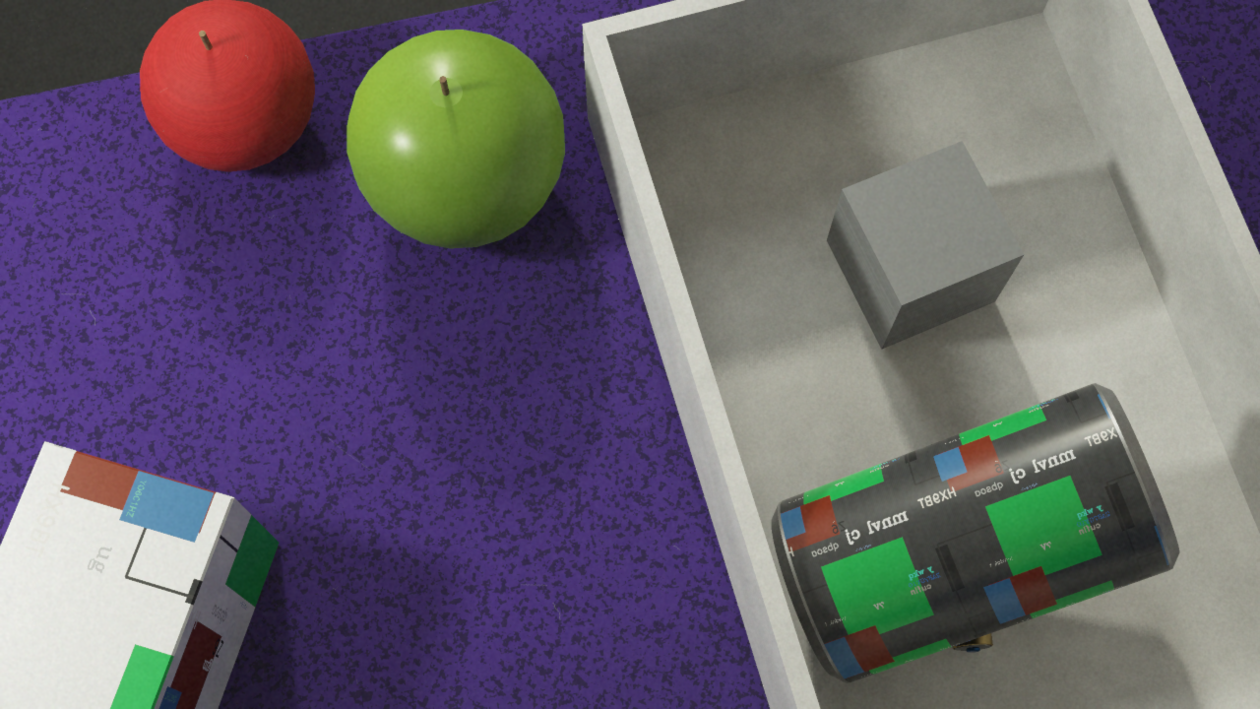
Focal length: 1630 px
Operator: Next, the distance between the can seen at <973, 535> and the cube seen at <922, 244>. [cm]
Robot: 11.7 centimeters
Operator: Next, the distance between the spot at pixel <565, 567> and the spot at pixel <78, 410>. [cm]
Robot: 19.6 centimeters
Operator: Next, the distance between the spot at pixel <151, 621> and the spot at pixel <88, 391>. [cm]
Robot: 13.5 centimeters
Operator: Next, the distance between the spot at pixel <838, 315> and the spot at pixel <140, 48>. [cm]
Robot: 123.1 centimeters
